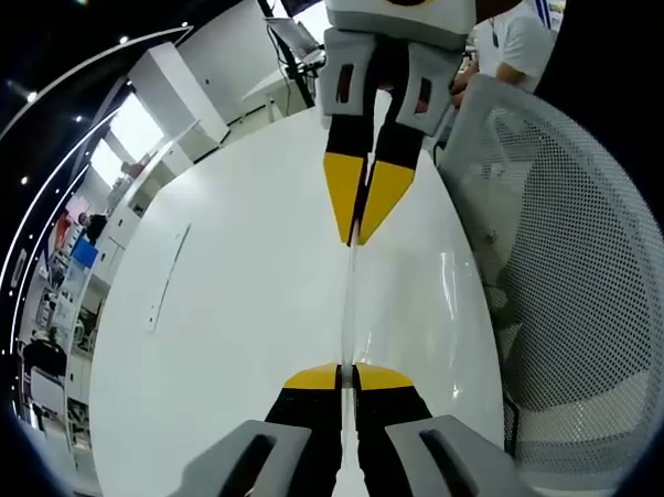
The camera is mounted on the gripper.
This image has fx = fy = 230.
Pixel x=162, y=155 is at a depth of 225.0 cm.
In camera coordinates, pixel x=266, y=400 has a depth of 22.1 cm.
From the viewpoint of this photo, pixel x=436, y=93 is 9.8 cm away.
